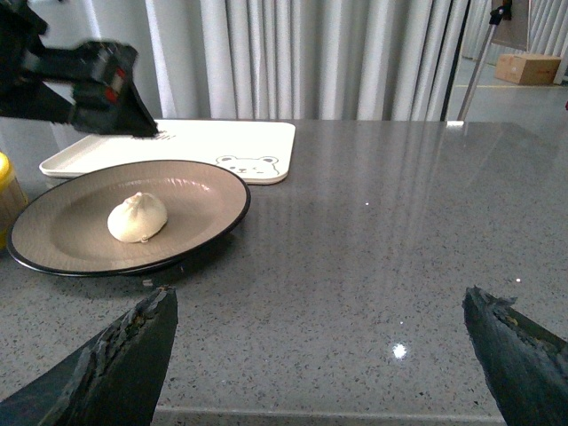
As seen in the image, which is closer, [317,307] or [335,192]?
[317,307]

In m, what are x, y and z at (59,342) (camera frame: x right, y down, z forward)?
(-0.172, 0.096, 0.268)

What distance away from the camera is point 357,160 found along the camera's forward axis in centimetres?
59.3

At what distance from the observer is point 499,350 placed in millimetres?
85

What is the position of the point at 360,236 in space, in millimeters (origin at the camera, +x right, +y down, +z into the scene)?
(85, 22, 395)

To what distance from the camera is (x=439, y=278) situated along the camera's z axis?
332 millimetres

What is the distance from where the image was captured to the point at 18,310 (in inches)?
11.70

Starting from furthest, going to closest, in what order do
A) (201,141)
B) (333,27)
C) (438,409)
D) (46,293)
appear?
(333,27) > (201,141) > (46,293) > (438,409)

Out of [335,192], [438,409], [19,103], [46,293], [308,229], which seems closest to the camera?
[438,409]

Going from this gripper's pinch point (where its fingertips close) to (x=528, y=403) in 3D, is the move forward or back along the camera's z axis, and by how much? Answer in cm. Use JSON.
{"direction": "back", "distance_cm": 2.3}

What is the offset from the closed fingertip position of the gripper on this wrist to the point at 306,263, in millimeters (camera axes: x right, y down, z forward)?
(14, 23, 253)

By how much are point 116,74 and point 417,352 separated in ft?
0.96

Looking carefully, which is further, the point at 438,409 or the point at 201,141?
the point at 201,141

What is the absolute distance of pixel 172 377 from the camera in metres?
0.24

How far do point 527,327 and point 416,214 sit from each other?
37.2 centimetres

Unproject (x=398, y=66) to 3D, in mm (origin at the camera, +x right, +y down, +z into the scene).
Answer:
(248, -328, 761)

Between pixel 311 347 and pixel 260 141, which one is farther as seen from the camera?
pixel 260 141

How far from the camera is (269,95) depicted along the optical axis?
77.7cm

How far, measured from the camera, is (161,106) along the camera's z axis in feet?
2.62

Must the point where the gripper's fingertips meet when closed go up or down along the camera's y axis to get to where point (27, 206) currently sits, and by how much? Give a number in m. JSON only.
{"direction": "up", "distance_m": 0.033}

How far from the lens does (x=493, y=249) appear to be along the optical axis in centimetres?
36.9

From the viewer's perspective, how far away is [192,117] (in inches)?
32.38

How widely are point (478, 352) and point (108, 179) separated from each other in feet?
1.38

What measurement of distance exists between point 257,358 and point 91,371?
0.20 m

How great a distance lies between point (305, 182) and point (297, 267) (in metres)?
0.20

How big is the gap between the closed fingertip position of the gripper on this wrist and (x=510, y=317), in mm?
49

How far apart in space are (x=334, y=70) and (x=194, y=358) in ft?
2.19
